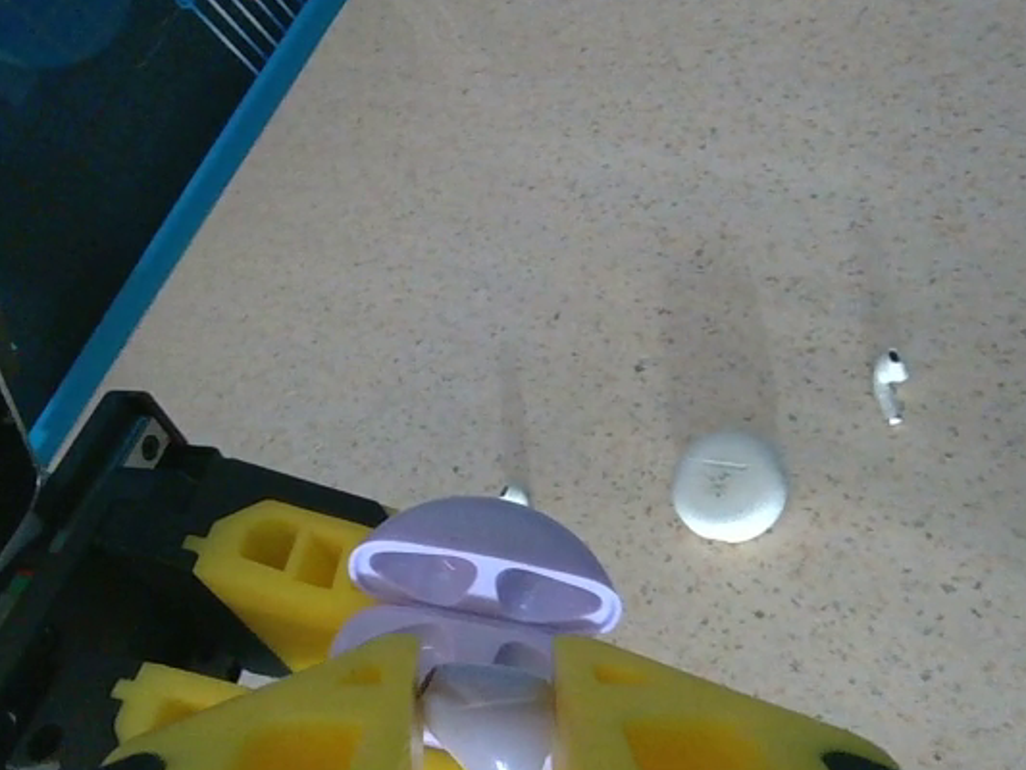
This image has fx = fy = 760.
<question>Can you estimate how wide the white disc actually is, in meters?</question>
<answer>My estimate is 0.047 m.</answer>
<question>Quick one: depth of the white disc, in meters?</question>
<answer>Maybe 0.325 m.</answer>
